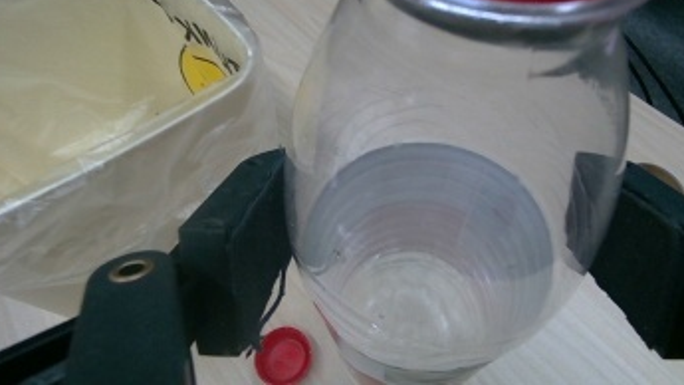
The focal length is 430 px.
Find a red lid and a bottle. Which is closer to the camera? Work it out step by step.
Red lid: pixel (284, 356), depth ≈ 25.7 cm
Bottle: pixel (460, 128), depth ≈ 6.0 cm
Compare the depths: 6.0 < 25.7
Answer: bottle
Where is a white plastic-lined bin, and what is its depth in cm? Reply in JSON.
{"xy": [123, 110], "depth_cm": 32.9}
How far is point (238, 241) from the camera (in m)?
0.067
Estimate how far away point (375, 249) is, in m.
0.070
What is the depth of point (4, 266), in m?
0.166
